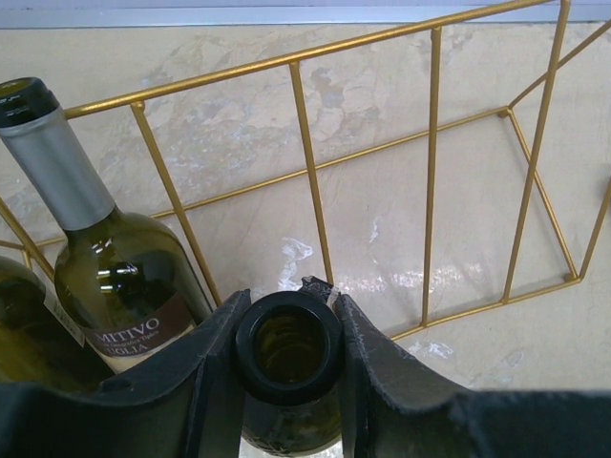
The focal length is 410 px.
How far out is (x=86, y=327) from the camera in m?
0.233

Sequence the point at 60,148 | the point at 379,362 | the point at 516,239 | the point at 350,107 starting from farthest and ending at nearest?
the point at 350,107 → the point at 516,239 → the point at 60,148 → the point at 379,362

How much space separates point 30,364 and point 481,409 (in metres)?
0.277

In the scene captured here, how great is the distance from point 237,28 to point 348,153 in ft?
0.602

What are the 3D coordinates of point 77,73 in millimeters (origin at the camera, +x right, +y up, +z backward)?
(-234, 160, -425)

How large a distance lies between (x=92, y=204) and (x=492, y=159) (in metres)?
0.393

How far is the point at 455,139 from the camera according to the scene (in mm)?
442

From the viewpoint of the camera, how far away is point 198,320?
0.262 meters

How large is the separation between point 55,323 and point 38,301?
0.018 meters

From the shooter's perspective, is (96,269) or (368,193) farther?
(368,193)

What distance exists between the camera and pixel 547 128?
451 mm

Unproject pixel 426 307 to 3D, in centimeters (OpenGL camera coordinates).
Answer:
(11.2, -7.3, -37.7)

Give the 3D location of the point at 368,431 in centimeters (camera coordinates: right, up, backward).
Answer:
(0.5, -1.6, -3.1)

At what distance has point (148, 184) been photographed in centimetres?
41.1

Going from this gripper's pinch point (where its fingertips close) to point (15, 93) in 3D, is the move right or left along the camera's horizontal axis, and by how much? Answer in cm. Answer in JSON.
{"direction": "left", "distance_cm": 11.5}

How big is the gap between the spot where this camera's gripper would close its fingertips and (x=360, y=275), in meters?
0.270

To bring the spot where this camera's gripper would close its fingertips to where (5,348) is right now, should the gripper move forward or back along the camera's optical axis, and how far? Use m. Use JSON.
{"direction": "forward", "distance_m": 0.081}

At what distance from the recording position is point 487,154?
44.1 centimetres

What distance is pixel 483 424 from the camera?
0.033 meters

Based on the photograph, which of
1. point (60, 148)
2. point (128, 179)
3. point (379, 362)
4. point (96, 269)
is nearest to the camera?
point (379, 362)

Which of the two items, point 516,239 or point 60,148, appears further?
point 516,239

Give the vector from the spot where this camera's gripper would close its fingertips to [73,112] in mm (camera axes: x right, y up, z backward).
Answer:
(-110, 83, -56)

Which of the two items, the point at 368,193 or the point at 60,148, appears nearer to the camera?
the point at 60,148

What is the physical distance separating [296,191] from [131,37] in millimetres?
240

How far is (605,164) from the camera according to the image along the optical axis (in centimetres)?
44.9

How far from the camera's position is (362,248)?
1.364 feet

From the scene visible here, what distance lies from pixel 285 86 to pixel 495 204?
0.841 ft
